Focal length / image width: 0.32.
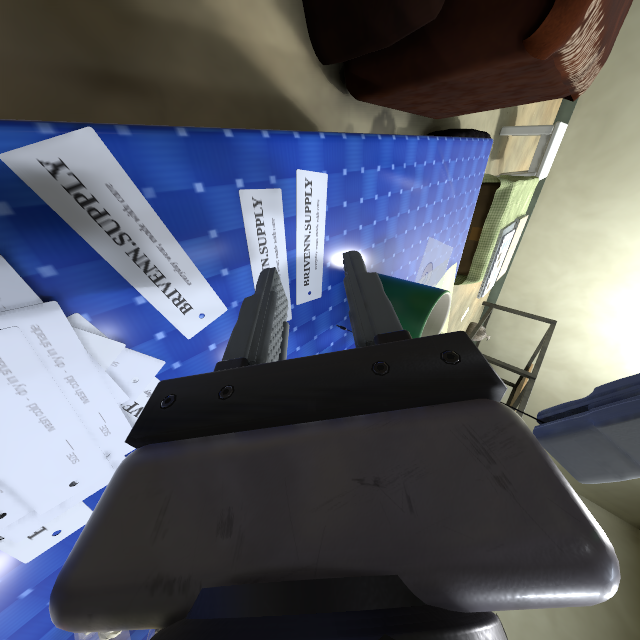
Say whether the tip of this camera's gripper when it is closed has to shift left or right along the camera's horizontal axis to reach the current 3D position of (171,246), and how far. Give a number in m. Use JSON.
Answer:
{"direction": "left", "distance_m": 0.086}

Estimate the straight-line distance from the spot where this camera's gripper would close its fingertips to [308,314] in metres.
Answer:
0.103

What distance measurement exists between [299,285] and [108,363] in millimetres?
150

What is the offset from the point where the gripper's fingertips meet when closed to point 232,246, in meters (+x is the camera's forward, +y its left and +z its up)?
(0.017, 0.059, 0.026)

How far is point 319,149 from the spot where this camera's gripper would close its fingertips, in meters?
0.118

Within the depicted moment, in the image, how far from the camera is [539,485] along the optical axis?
38 mm

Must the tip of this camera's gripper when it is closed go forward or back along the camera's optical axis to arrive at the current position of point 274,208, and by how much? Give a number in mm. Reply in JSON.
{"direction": "forward", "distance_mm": 28}

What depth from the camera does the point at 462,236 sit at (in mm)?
524

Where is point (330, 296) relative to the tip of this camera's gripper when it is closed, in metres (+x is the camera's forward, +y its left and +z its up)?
(0.117, -0.016, 0.000)

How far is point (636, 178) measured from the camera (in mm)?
2208

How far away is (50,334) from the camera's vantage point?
115mm

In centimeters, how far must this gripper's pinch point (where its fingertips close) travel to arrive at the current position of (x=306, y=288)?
8.5

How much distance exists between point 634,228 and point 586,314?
994 mm

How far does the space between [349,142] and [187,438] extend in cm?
24.7

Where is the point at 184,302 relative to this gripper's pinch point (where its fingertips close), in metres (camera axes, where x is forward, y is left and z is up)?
(0.007, 0.087, -0.015)

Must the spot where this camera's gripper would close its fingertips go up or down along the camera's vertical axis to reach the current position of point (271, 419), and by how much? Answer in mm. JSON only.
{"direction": "down", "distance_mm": 51}

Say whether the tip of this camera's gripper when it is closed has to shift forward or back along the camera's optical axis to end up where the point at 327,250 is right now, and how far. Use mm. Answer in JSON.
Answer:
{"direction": "forward", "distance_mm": 86}

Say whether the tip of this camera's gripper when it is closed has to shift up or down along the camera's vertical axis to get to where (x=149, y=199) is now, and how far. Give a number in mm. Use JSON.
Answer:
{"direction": "up", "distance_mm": 39}

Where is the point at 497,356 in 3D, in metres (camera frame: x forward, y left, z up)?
(3.801, -2.886, -0.593)

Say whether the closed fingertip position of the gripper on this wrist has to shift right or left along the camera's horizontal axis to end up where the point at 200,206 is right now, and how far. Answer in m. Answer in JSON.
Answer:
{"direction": "left", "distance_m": 0.070}
